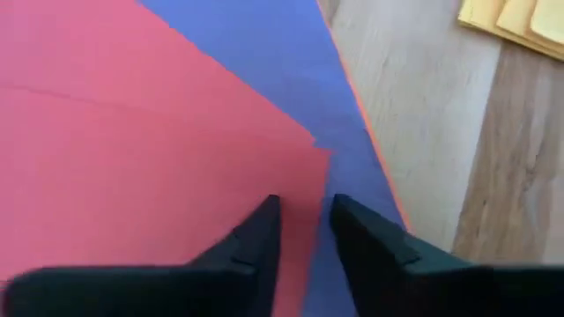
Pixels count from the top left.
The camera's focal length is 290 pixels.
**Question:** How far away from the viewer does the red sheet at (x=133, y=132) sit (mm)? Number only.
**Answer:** 112

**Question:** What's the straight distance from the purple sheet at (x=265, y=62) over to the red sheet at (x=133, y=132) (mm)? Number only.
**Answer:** 59

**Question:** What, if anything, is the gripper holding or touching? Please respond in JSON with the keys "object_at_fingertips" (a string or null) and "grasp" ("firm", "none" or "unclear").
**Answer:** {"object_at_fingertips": "edge of a red sheet", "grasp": "unclear"}

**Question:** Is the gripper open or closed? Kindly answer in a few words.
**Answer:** Slightly open.

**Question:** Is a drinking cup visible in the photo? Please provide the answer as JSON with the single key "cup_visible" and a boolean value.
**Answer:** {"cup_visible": false}

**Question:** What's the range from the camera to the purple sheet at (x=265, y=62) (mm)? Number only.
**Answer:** 109

